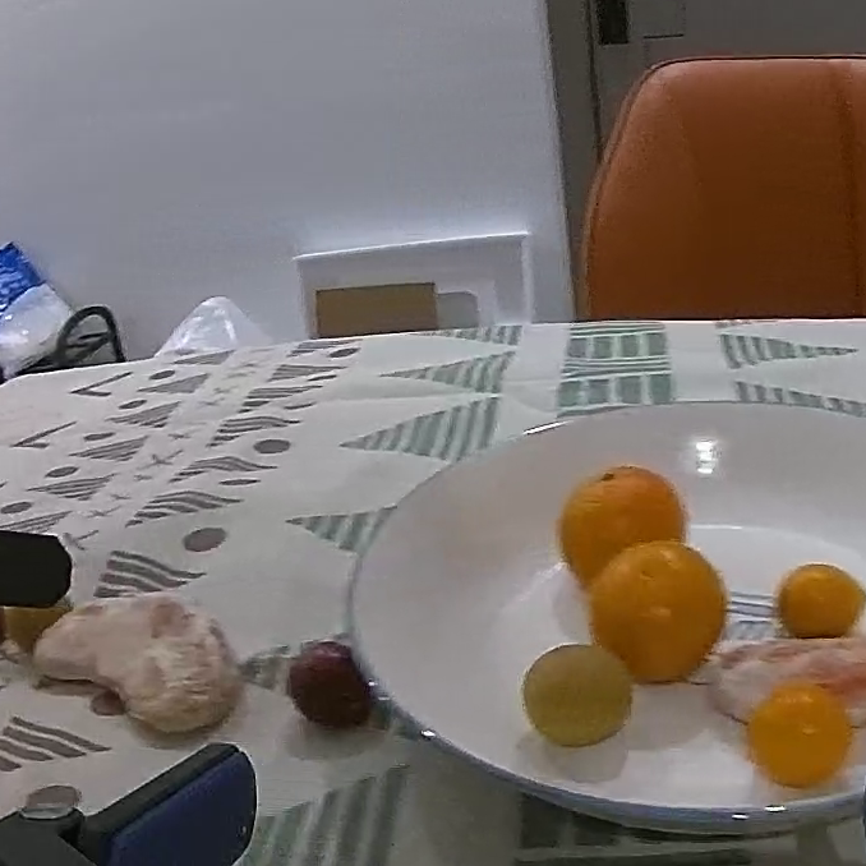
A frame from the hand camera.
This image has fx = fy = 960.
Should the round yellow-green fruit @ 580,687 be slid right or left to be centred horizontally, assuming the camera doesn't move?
left

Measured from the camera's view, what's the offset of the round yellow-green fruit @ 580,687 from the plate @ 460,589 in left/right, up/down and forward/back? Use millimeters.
36 right, then 22 down, then 53 back

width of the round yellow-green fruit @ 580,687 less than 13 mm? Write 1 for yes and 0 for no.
0

